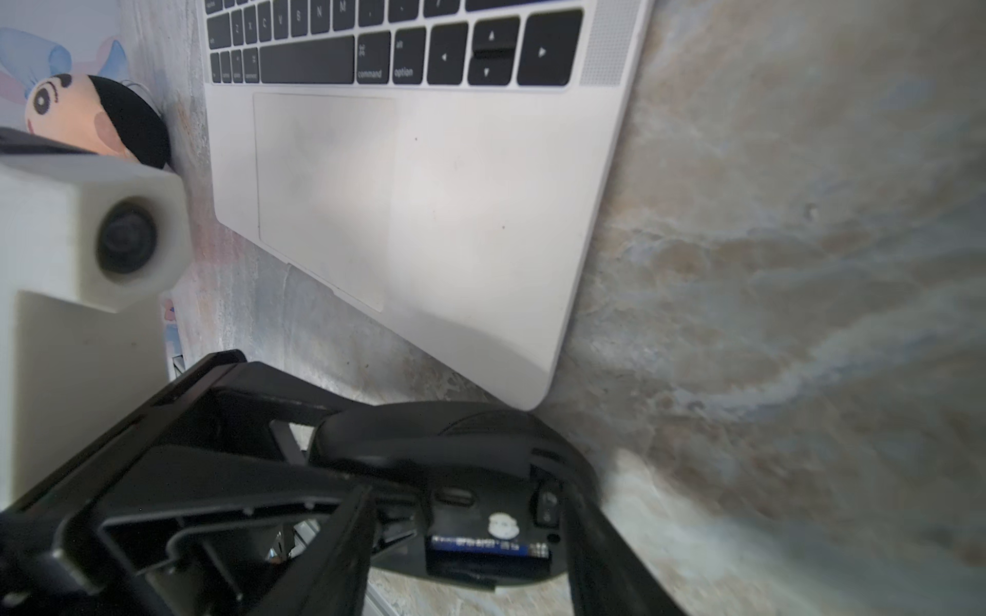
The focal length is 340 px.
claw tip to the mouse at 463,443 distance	1.6 cm.
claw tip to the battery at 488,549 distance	3.1 cm.
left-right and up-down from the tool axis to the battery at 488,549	0.5 cm to the right, 3.0 cm down.
